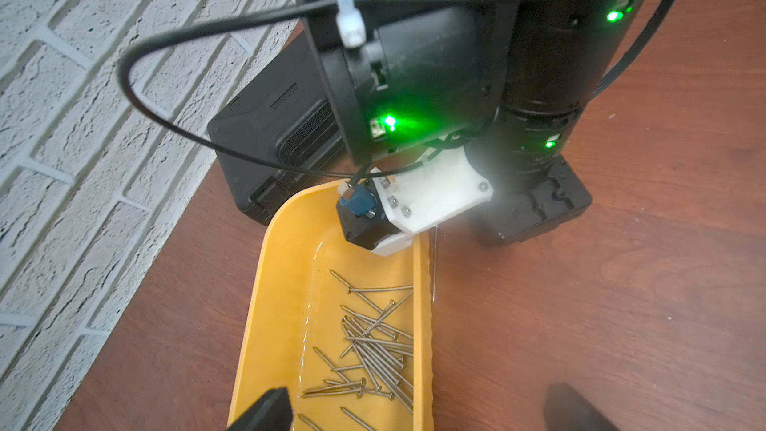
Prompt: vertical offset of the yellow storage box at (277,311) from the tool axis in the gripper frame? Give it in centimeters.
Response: Shift 11.1 cm down.

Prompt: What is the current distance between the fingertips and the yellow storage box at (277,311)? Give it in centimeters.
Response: That's about 24.0 cm.

